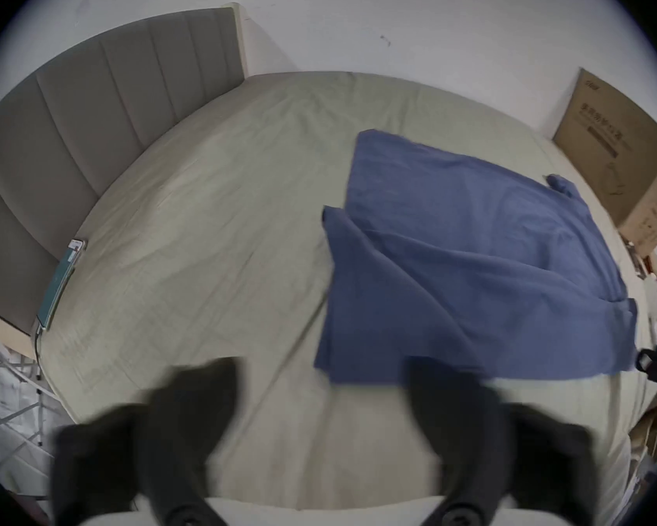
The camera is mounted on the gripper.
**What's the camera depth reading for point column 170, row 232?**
9 in.

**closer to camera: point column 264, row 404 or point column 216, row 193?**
Point column 264, row 404.

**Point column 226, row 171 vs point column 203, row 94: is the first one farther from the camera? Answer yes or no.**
No.

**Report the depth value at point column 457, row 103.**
21 in.

